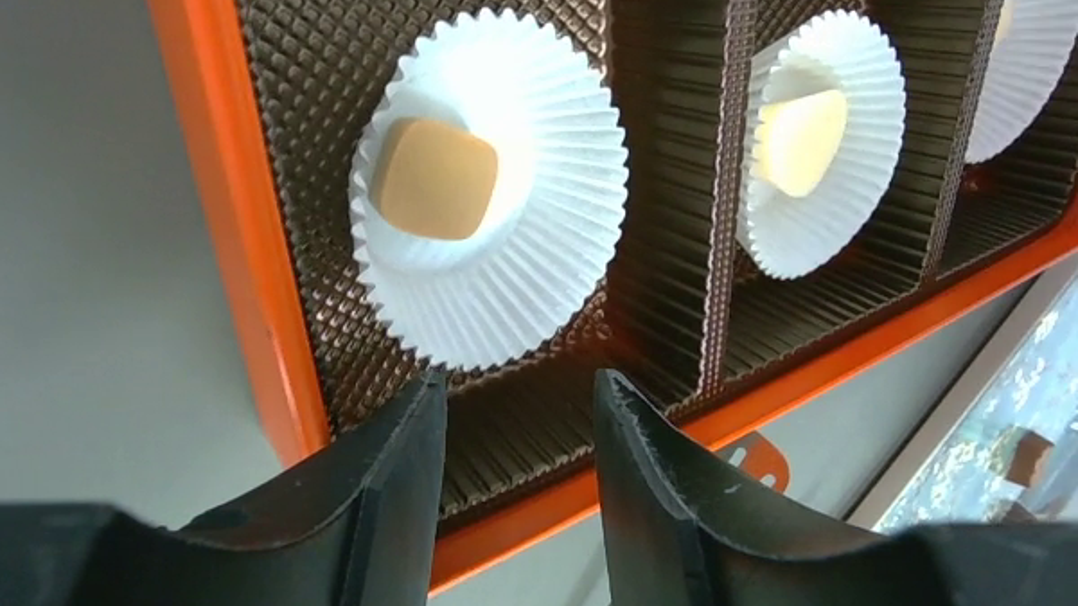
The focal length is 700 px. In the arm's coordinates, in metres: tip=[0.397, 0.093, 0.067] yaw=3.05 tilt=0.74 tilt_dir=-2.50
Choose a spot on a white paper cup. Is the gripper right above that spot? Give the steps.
White paper cup: pixel (539, 270)
Going straight down, the gripper lands at: (452, 340)
Gap right in the picture: about 0.024 m
Gap up in the picture: about 0.013 m
Picture right, in the arm's axes = (cos(yaw), sin(yaw)) = (cos(3.05), sin(3.05)) = (-0.996, 0.091)
Picture up, in the arm's axes = (-sin(yaw), cos(yaw)) = (-0.091, -0.996)
Move = gap right * picture right + gap up * picture up = 0.024 * (-0.996, 0.091) + 0.013 * (-0.091, -0.996) = (-0.025, -0.011) m
Target = tip + move = (0.397, 0.093) + (-0.025, -0.011) = (0.372, 0.082) m
Length of the move = sqrt((-0.025)^2 + (-0.011)^2) = 0.027 m
Lined up (within 0.02 m)? 0.027 >= 0.02, so no
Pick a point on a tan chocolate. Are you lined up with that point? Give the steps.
Tan chocolate: pixel (437, 177)
Going straight down, the gripper lands at: (452, 340)
Gap right in the picture: about -0.003 m
Gap up in the picture: about 0.041 m
Picture right, in the arm's axes = (cos(yaw), sin(yaw)) = (cos(3.05), sin(3.05)) = (-0.996, 0.091)
Picture up, in the arm's axes = (-sin(yaw), cos(yaw)) = (-0.091, -0.996)
Move = gap right * picture right + gap up * picture up = -0.003 * (-0.996, 0.091) + 0.041 * (-0.091, -0.996) = (-0.001, -0.041) m
Target = tip + move = (0.397, 0.093) + (-0.001, -0.041) = (0.396, 0.052) m
Length of the move = sqrt((-0.001)^2 + (-0.041)^2) = 0.041 m
Lined up (within 0.02 m)? 0.041 >= 0.02, so no
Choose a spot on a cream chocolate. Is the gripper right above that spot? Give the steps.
Cream chocolate: pixel (804, 139)
Going straight down, the gripper lands at: (452, 340)
Gap right in the picture: about 0.112 m
Gap up in the picture: about 0.037 m
Picture right, in the arm's axes = (cos(yaw), sin(yaw)) = (cos(3.05), sin(3.05)) = (-0.996, 0.091)
Picture up, in the arm's axes = (-sin(yaw), cos(yaw)) = (-0.091, -0.996)
Move = gap right * picture right + gap up * picture up = 0.112 * (-0.996, 0.091) + 0.037 * (-0.091, -0.996) = (-0.115, -0.027) m
Target = tip + move = (0.397, 0.093) + (-0.115, -0.027) = (0.282, 0.066) m
Length of the move = sqrt((-0.115)^2 + (-0.027)^2) = 0.118 m
Lined up (within 0.02 m)? 0.118 >= 0.02, so no
